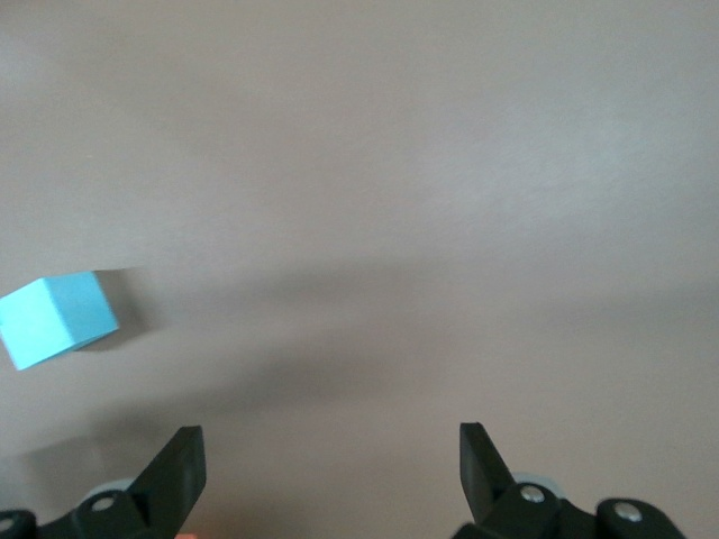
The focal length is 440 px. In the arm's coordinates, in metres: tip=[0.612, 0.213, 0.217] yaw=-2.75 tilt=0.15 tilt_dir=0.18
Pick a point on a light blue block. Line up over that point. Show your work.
Light blue block: pixel (56, 320)
Where the gripper would land: (385, 317)
Gap right in the image ≈ -0.268 m
Gap up in the image ≈ 0.004 m
Image right, in the arm's axes = (cos(yaw), sin(yaw)) = (cos(-2.75), sin(-2.75)) = (-0.924, -0.382)
Image up, in the arm's axes = (-sin(yaw), cos(yaw)) = (0.382, -0.924)
Move = gap right * image right + gap up * image up = -0.268 * (-0.924, -0.382) + 0.004 * (0.382, -0.924) = (0.249, 0.099) m
Goal = tip + move = (0.612, 0.213) + (0.249, 0.099) = (0.861, 0.312) m
Distance to move = sqrt(0.249^2 + 0.099^2) = 0.268 m
Lined up before the move (within 0.02 m)? 0.268 >= 0.02, so no
